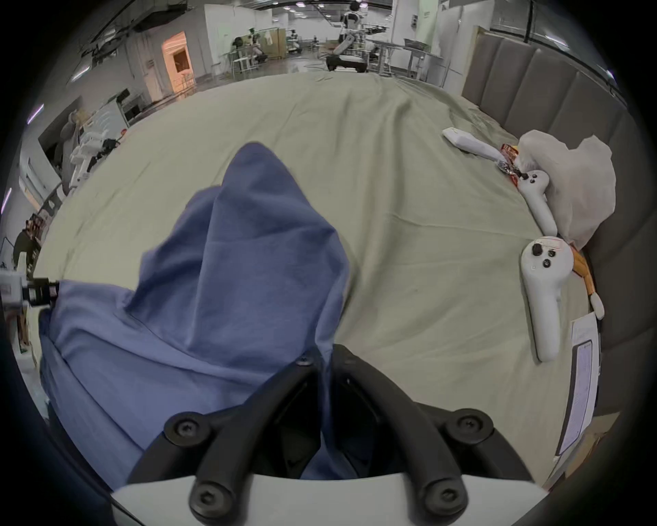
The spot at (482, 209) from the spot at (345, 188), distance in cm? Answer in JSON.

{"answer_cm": 16.7}

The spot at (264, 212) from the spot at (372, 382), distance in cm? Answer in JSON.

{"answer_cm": 13.8}

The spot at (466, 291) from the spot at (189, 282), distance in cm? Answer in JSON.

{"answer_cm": 23.1}

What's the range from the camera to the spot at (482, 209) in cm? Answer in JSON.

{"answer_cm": 17.9}

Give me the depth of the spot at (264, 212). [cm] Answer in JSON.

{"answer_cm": 14.8}

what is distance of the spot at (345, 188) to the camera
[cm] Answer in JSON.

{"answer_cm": 17.9}

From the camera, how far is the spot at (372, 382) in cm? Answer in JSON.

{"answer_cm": 6.6}

